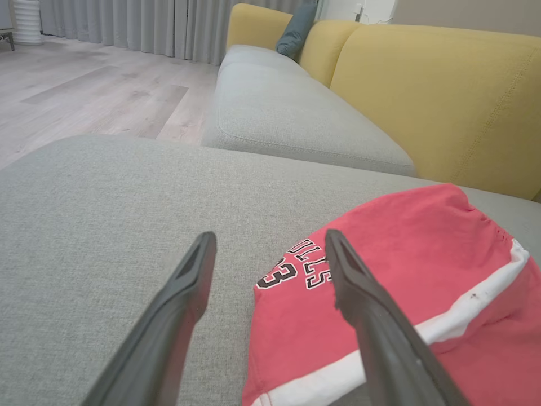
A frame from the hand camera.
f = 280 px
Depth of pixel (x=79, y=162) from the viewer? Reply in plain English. Measured from the camera, pixel (x=79, y=162) is 34.3 cm away.
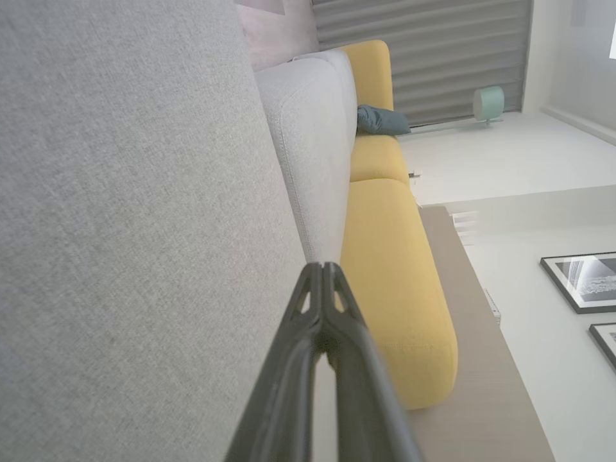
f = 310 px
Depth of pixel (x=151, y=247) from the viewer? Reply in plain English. Measured from the camera, pixel (x=151, y=247) is 17.6 cm away.
